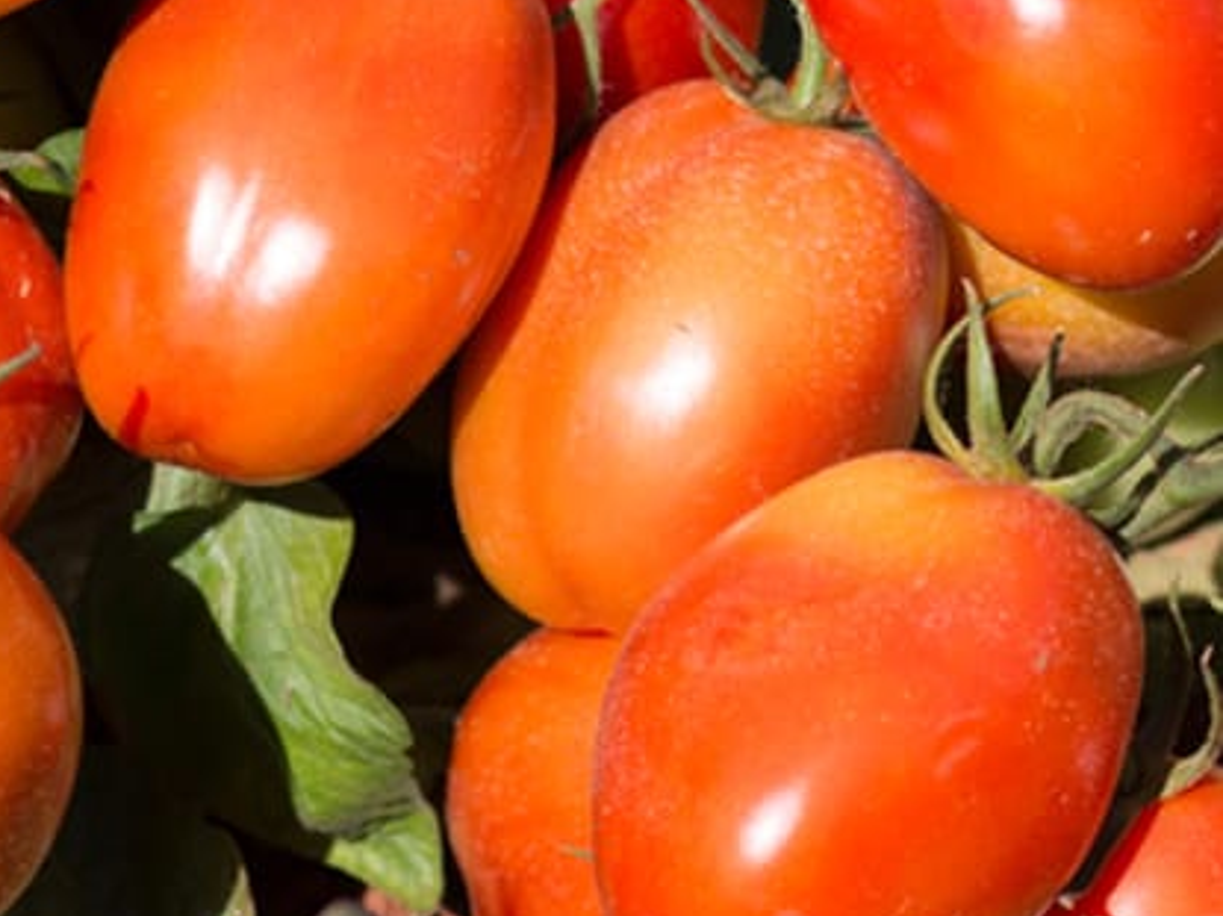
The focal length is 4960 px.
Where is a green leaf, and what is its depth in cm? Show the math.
Position in the image: (257, 678)
Opposite edges: (145, 511), (414, 905)
Apparent size = sqrt((414 - 145)**2 + (905 - 511)**2) = 477 px
True size ~ 5.7 cm
Depth = focal length * true size / apparent size = 4960 * 5.7 / 477 = 59.3 cm
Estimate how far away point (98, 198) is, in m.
0.555
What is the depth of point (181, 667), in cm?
59.2
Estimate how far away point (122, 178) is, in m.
0.552
